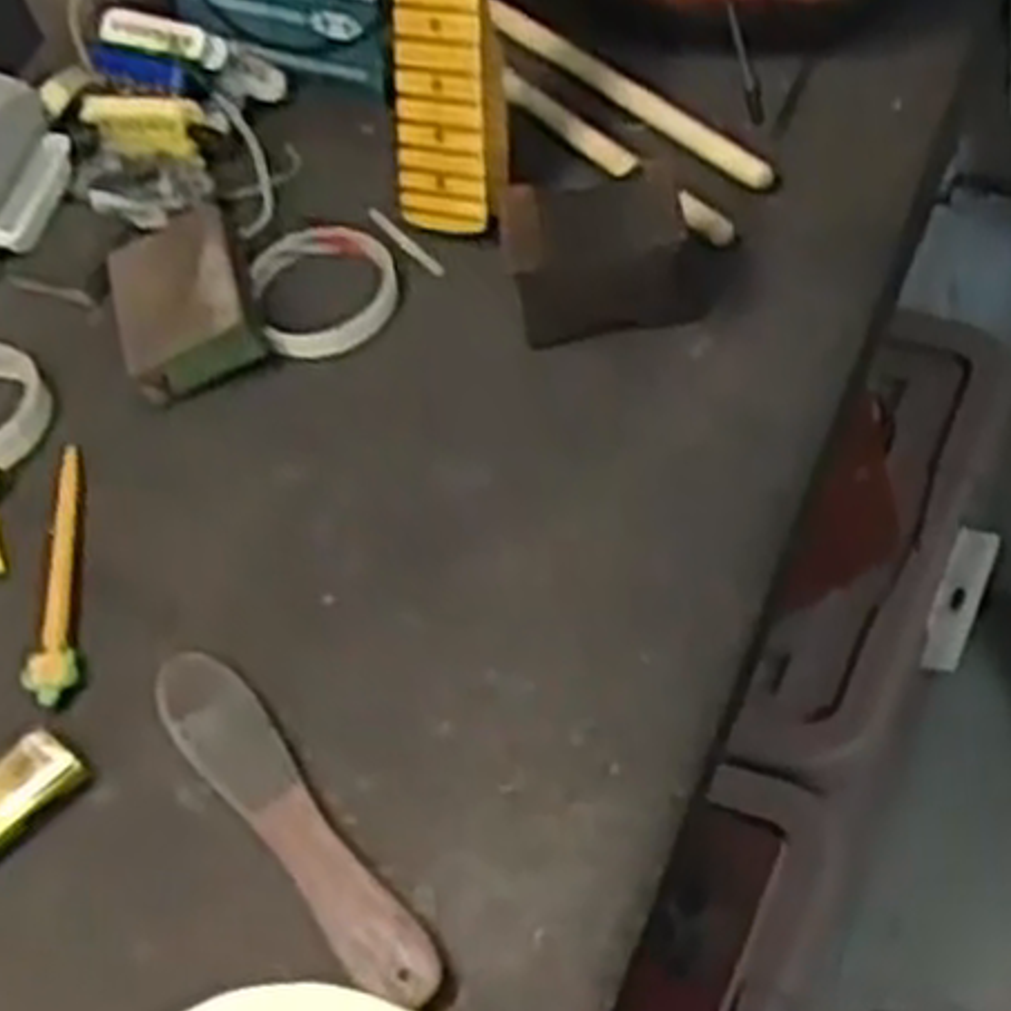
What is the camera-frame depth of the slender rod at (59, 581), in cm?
85.7
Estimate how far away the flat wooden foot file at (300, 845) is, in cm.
78.2
